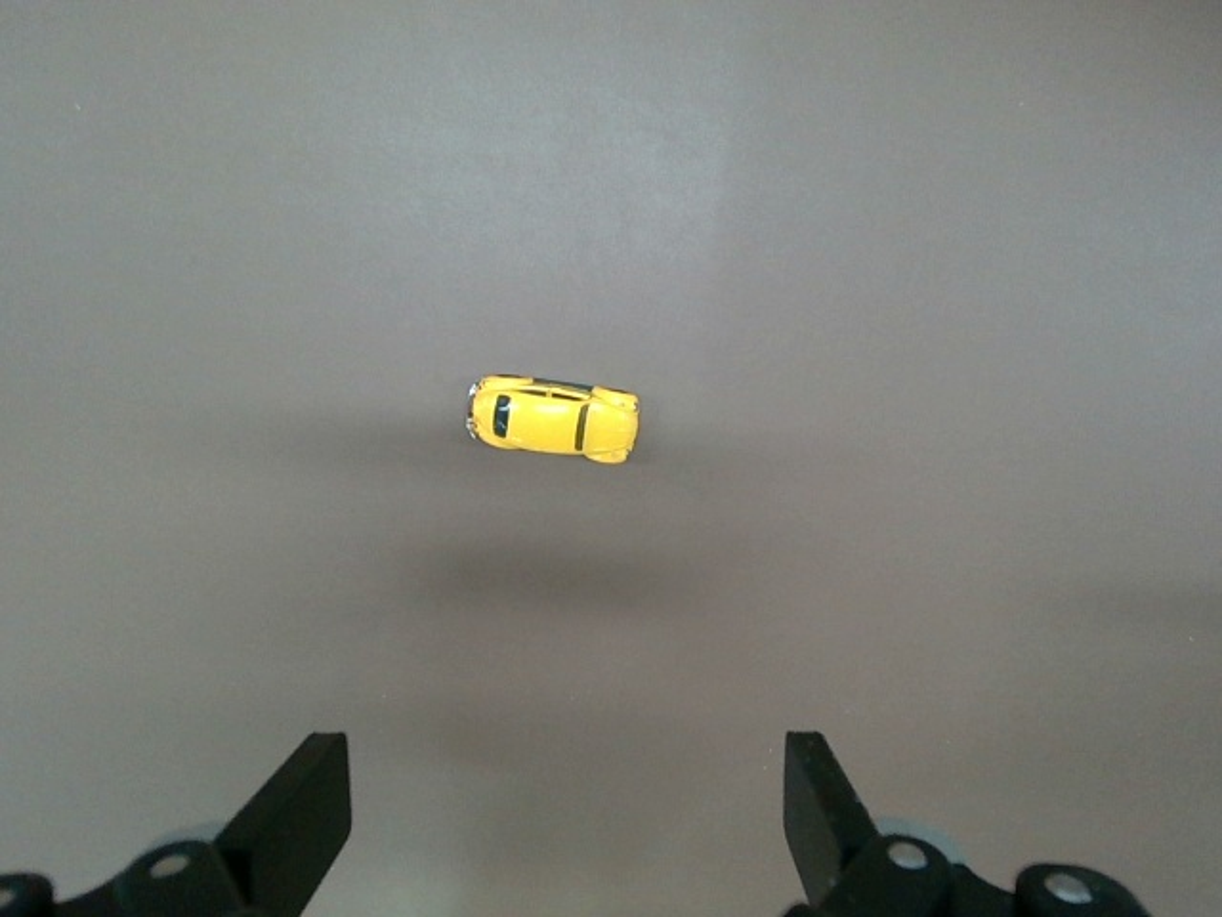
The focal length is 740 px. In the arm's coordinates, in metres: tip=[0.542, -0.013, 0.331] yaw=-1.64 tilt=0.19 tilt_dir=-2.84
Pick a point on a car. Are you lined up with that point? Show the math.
Car: pixel (550, 419)
Going straight down, the gripper lands at: (565, 438)
Gap right in the picture ≈ -0.008 m
Gap up in the picture ≈ 0.012 m
Picture right, in the arm's axes = (cos(yaw), sin(yaw)) = (cos(-1.64), sin(-1.64)) = (-0.069, -0.998)
Picture up, in the arm's axes = (-sin(yaw), cos(yaw)) = (0.998, -0.069)
Move = gap right · picture right + gap up · picture up = -0.008 · (-0.069, -0.998) + 0.012 · (0.998, -0.069) = (0.013, 0.007) m
New position = tip + move = (0.542, -0.013) + (0.013, 0.007) = (0.555, -0.006) m
Length of the move = √(0.013² + 0.007²) = 0.015 m
Lined up (within 0.02 m)? 0.015 < 0.02, so yes
